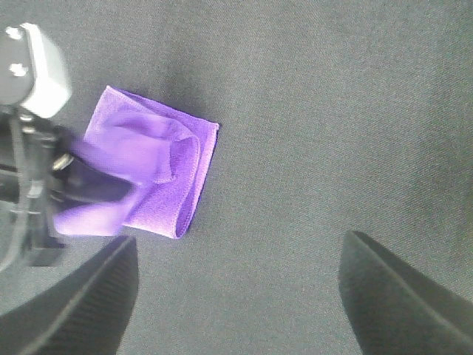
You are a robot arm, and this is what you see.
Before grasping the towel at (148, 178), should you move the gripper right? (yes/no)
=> No.
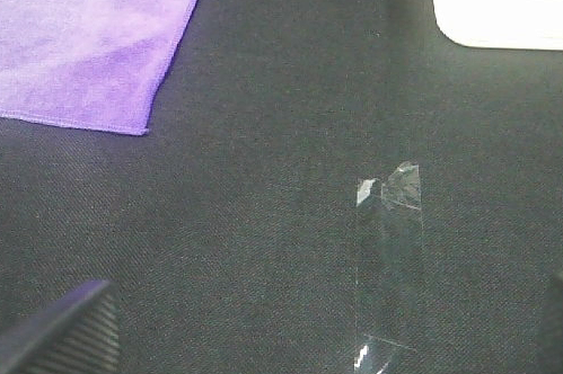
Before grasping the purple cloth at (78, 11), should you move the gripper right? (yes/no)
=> No.
